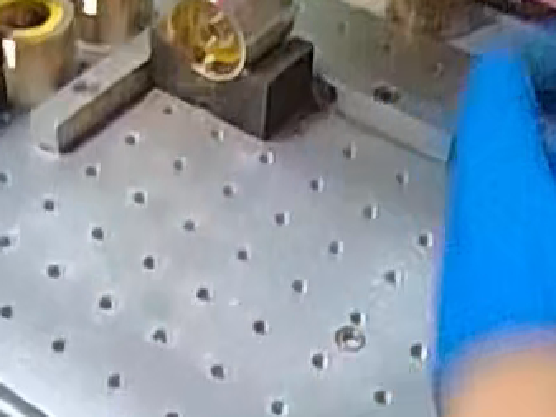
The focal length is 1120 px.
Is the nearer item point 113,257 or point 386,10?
point 113,257

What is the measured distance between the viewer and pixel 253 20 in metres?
0.461

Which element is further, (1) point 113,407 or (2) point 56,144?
(2) point 56,144

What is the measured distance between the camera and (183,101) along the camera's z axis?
1.568 feet

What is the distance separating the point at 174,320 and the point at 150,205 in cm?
5.6

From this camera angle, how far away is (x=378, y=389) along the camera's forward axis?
38.2cm

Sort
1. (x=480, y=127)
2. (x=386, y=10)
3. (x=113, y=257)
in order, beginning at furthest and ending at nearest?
(x=386, y=10), (x=113, y=257), (x=480, y=127)

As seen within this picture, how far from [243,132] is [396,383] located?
130 mm

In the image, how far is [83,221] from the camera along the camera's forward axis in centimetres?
42.4

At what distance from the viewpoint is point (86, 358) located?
380 millimetres

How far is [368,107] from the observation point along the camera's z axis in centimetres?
47.5

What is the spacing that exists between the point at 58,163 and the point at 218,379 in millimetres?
125

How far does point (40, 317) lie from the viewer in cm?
39.2

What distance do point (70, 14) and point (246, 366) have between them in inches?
6.98

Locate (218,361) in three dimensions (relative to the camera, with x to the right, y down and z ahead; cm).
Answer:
(-2.0, 5.3, 38.3)

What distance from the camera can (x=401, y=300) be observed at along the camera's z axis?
0.412 m

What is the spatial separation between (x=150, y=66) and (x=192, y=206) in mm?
75

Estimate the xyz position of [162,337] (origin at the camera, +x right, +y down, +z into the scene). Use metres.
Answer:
(-0.040, 0.045, 0.389)

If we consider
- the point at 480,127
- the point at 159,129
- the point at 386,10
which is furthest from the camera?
the point at 386,10

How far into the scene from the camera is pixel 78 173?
44.2 centimetres

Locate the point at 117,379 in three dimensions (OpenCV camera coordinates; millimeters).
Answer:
(-54, 58, 374)

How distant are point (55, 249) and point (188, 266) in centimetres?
5.0

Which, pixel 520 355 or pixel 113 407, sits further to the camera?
pixel 113 407
